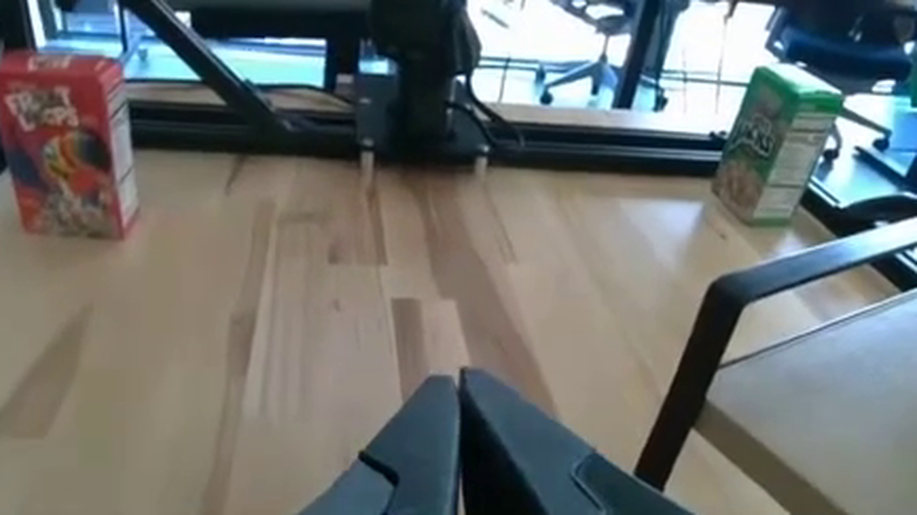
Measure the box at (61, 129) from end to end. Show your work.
Real span ≈ 12.5 cm
Opposite edges: (54, 54), (72, 233)
Span in pixels = √((72 - 54)² + (233 - 54)²) = 180 px
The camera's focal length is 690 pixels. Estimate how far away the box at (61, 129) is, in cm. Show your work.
Distance from the camera = focal length · real span / span in pixels = 690 · 12.5 / 180 = 47.9 cm
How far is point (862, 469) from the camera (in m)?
0.173
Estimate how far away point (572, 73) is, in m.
3.228
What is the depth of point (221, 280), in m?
0.472
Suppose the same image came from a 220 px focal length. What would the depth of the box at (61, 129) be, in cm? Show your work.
Distance from the camera = focal length · real span / span in pixels = 220 · 12.5 / 180 = 15.3 cm
